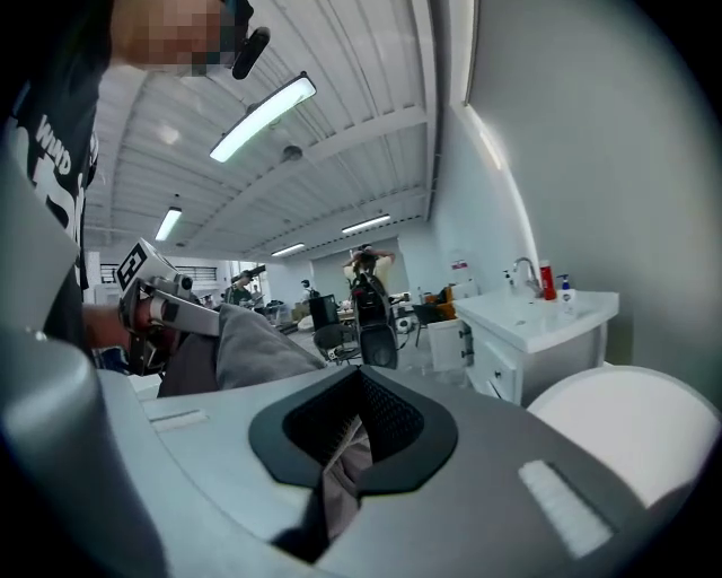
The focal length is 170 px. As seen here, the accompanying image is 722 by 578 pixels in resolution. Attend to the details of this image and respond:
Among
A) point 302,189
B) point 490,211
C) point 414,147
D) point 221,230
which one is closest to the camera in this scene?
point 490,211

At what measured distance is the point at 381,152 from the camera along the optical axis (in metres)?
2.09

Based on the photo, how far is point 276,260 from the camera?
4.54 metres

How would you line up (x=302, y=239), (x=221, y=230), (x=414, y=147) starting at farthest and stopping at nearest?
(x=302, y=239)
(x=221, y=230)
(x=414, y=147)

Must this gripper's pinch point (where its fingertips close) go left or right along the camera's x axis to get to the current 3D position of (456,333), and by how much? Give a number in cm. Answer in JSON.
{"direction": "right", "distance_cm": 78.2}

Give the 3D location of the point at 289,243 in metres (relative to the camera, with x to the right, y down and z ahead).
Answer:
(-1.918, -1.081, 4.250)

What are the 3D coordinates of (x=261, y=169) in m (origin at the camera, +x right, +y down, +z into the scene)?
(-1.377, -1.566, 1.870)

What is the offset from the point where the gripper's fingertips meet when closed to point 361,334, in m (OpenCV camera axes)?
(0.008, 0.379, 1.296)

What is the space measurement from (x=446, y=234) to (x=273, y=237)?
4227 mm

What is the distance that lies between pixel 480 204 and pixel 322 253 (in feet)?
12.93

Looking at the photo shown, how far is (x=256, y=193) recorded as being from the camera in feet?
6.86

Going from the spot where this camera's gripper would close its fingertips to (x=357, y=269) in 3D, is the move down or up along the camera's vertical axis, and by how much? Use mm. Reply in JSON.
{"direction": "up", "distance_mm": 187}

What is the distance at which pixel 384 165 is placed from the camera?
237.6 centimetres

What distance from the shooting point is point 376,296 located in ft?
4.60

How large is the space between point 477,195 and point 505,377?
1635mm

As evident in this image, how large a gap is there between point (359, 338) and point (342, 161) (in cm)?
236.3

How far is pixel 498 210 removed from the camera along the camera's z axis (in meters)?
1.10

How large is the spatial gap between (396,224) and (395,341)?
3.80 metres

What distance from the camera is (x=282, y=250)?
14.060 ft

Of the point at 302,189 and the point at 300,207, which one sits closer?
the point at 302,189

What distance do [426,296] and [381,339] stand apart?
325.7 cm

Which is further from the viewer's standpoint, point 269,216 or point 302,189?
point 269,216

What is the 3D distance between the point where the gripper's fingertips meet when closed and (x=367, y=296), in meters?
1.32

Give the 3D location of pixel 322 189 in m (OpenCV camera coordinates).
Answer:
(-0.692, -1.669, 2.719)

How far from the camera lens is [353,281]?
1.49m

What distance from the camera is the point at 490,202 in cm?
118.6

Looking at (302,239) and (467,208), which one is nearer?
(467,208)
